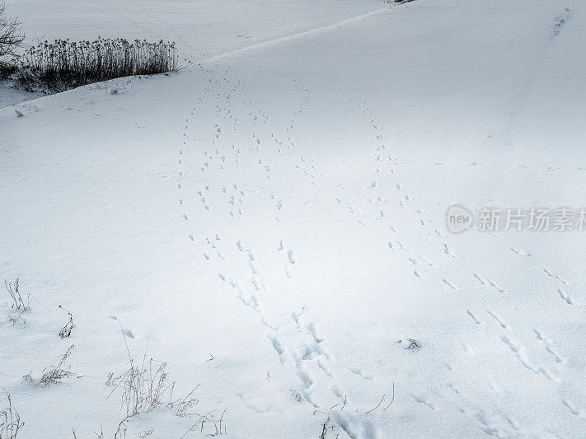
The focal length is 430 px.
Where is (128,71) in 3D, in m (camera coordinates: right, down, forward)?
(-5.68, -5.13, 14.86)

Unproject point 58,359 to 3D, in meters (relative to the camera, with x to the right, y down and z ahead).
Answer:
(-1.87, 1.12, 3.44)

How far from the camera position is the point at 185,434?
9.08 ft

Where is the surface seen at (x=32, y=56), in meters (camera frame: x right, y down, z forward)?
(-10.20, -6.40, 16.95)

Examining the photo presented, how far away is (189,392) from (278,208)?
385 cm

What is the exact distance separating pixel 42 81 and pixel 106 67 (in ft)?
6.98

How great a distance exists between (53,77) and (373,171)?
12223mm

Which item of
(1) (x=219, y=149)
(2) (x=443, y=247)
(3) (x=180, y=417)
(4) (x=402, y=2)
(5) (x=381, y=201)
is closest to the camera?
(3) (x=180, y=417)

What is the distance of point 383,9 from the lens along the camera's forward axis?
24.3 m

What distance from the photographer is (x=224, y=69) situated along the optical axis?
15.7m

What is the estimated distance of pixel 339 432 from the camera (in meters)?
2.98

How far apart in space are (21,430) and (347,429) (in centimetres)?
208

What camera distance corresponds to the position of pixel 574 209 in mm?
5968

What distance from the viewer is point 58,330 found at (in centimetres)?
384

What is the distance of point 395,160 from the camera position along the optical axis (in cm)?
837

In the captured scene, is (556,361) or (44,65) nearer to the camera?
(556,361)

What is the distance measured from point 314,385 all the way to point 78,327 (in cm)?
220

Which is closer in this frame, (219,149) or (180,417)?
(180,417)

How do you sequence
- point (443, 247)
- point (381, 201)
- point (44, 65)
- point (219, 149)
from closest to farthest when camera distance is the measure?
point (443, 247)
point (381, 201)
point (219, 149)
point (44, 65)

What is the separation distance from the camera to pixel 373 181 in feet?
24.9

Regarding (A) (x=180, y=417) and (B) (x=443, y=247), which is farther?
(B) (x=443, y=247)

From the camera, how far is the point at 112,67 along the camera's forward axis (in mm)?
14973

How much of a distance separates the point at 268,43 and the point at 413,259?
1689 cm
